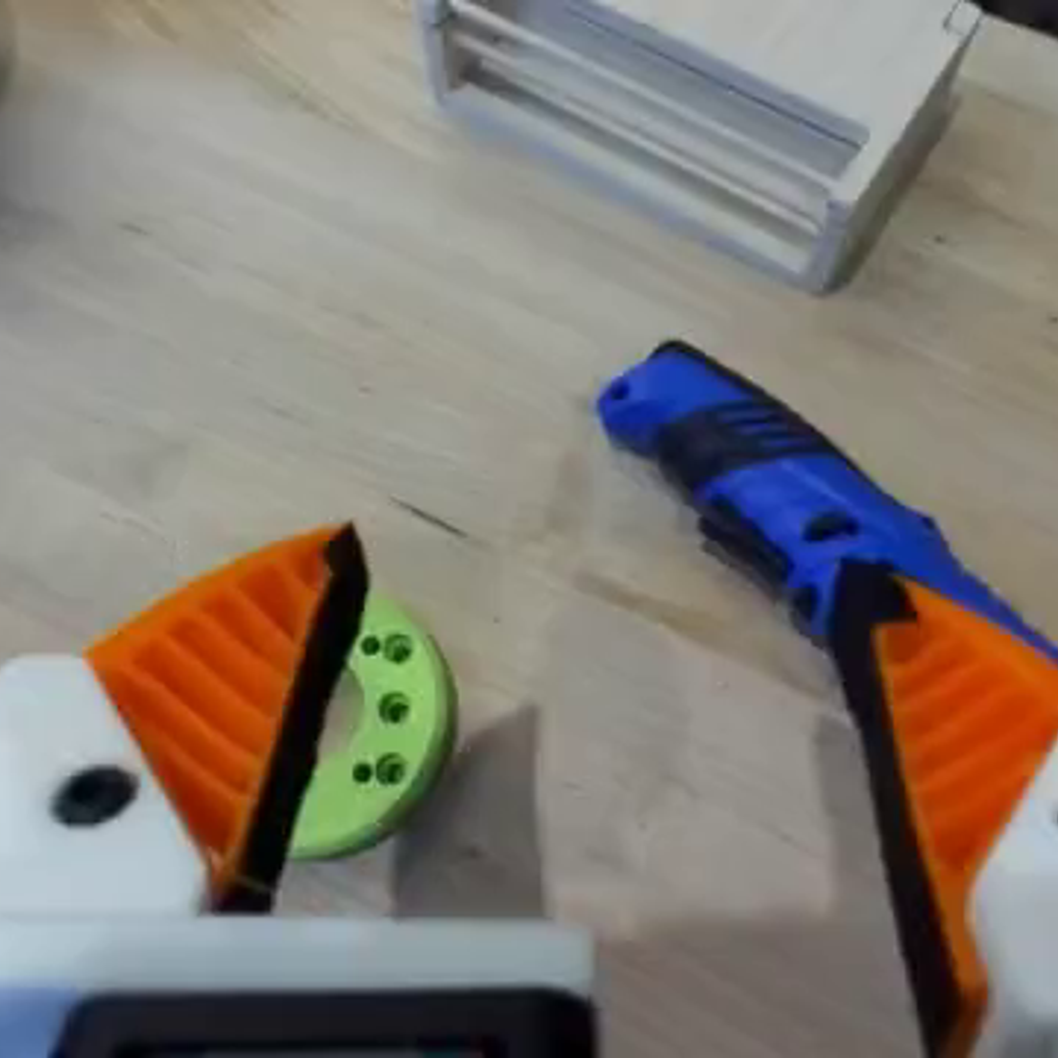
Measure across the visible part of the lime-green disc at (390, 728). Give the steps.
Actual span ~ 7.0 cm
Endpoints: (350, 854), (422, 633)
Span in pixels = sqrt((422 - 350)**2 + (854 - 633)**2) = 232 px
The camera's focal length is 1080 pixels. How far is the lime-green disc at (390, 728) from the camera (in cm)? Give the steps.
Depth = focal length * actual span / span in pixels = 1080 * 7.0 / 232 = 32.6 cm
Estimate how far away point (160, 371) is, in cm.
40.4
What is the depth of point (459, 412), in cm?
39.7
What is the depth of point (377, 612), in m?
0.35
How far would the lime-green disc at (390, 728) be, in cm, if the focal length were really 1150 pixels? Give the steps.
Depth = focal length * actual span / span in pixels = 1150 * 7.0 / 232 = 34.7 cm
